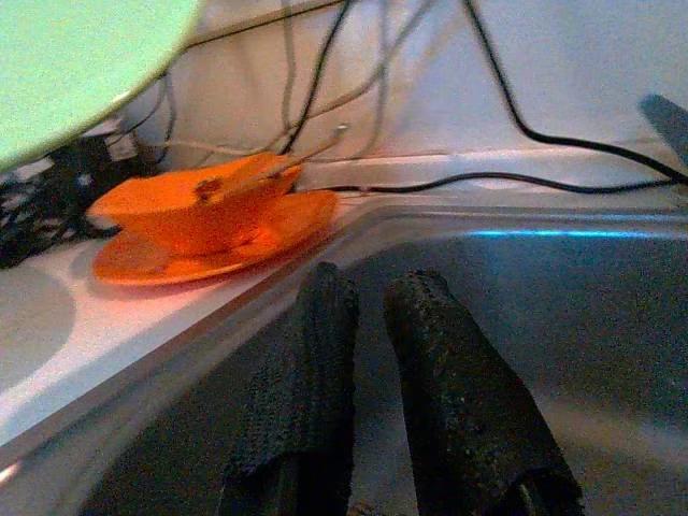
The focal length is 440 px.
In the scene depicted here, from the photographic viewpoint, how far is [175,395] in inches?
8.28

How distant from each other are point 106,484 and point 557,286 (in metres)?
0.307

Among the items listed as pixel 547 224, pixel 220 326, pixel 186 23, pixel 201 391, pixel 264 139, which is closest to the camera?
pixel 186 23

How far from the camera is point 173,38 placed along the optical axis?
125mm

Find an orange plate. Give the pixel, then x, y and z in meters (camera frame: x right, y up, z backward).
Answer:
(161,259), at (-0.154, -0.006, -0.367)

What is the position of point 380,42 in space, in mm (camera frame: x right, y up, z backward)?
(36, 202, -413)

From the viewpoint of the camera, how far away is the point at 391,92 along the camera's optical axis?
43.6 cm

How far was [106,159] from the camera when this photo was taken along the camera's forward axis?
0.606m

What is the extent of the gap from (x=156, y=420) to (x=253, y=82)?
43.1 cm

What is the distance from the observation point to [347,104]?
0.466 metres

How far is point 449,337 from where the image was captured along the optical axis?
0.240 ft

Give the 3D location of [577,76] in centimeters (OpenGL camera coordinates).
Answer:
(19.2, 14.3, -34.9)

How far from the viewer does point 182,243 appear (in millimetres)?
343

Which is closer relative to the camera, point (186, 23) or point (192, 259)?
point (186, 23)

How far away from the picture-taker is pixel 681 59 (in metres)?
0.314

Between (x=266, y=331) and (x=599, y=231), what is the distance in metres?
0.242

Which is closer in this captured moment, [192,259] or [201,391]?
[201,391]

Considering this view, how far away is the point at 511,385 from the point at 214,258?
0.319m
